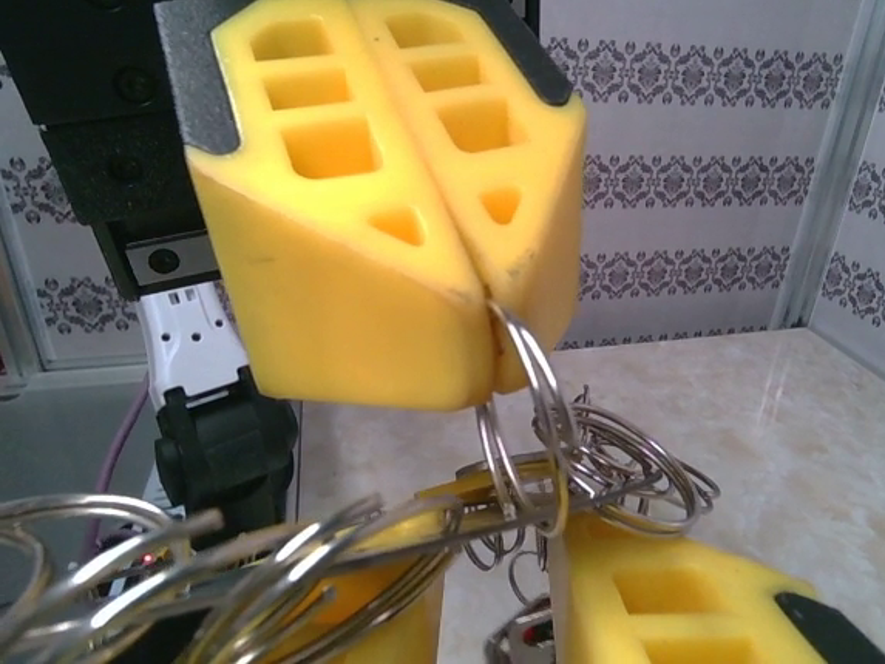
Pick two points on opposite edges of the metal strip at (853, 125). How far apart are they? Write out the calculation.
Actual span ~ 5.1 cm
Endpoints: (829, 118), (868, 130)
Span in pixels = sqrt((868 - 829)**2 + (130 - 118)**2) = 41 px
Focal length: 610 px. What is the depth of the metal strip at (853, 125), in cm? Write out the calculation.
Depth = focal length * actual span / span in pixels = 610 * 5.1 / 41 = 75.9 cm
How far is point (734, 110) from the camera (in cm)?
78.2
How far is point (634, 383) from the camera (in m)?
0.726
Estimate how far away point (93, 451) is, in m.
0.561
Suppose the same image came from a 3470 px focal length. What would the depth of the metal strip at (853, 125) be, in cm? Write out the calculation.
Depth = focal length * actual span / span in pixels = 3470 * 5.1 / 41 = 431.6 cm
